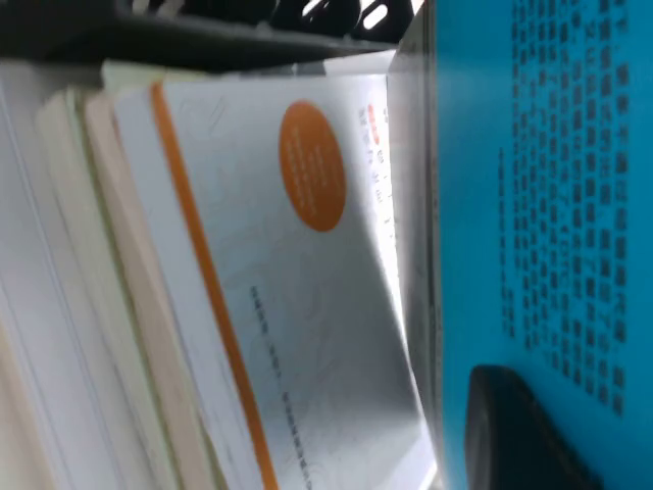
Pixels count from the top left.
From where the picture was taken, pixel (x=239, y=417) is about 207mm away.
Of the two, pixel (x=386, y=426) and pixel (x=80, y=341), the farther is pixel (x=386, y=426).
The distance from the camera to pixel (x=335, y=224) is 275mm.
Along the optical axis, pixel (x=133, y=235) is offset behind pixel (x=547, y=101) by 110mm.
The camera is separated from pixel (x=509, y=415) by 89mm.
